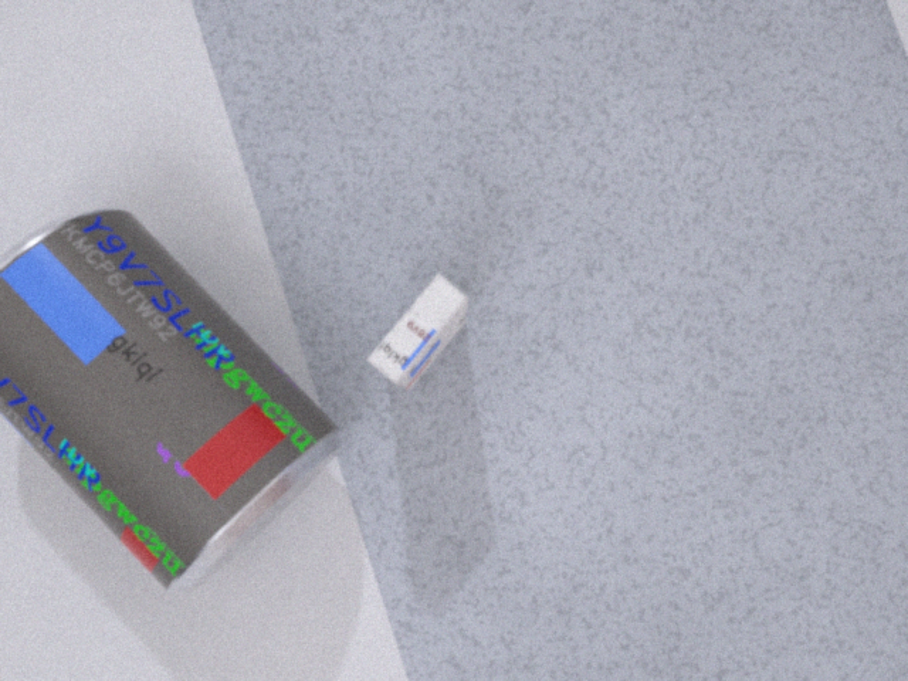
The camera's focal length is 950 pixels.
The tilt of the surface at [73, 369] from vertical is 86 deg.
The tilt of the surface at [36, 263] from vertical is 74 deg.
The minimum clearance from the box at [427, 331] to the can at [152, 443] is 0.023m.
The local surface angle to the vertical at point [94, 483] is 50 deg.
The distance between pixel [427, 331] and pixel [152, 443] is 0.086m.
